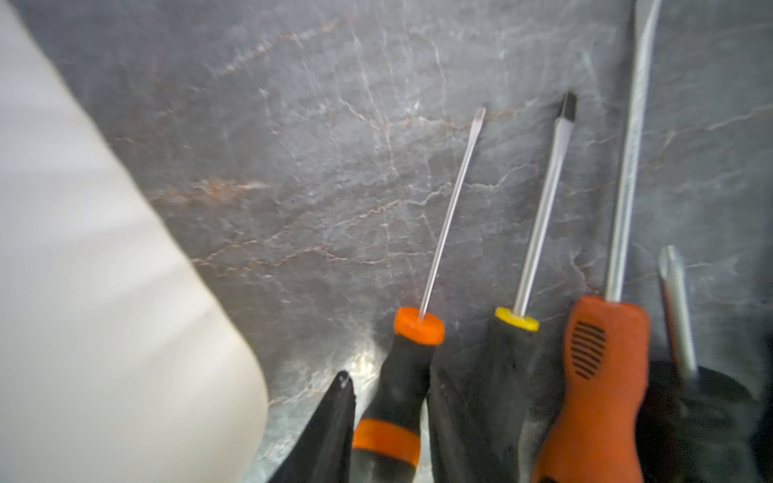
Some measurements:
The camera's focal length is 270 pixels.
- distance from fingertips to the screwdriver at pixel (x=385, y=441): 1.4cm
